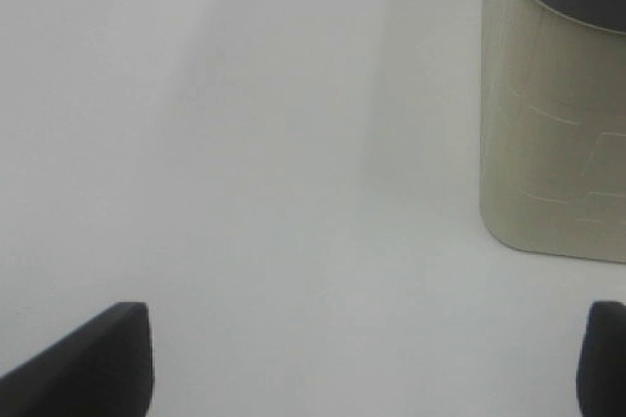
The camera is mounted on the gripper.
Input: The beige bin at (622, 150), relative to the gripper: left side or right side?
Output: right
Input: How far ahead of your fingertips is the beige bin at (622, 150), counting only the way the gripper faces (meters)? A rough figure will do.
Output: 0.20
